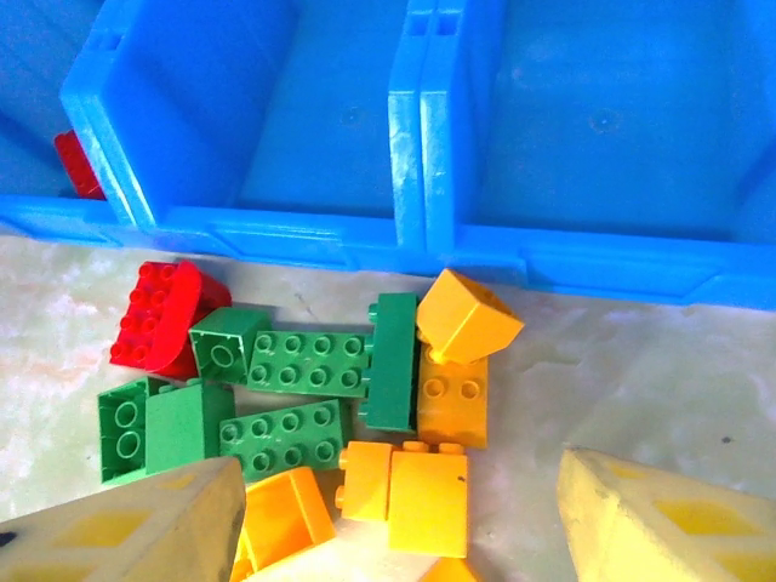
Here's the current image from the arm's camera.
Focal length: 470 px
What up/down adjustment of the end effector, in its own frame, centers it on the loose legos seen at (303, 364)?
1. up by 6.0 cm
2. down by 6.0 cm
2

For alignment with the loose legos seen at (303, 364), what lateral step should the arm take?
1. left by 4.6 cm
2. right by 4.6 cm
1

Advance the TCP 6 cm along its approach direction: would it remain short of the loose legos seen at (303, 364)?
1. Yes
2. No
1

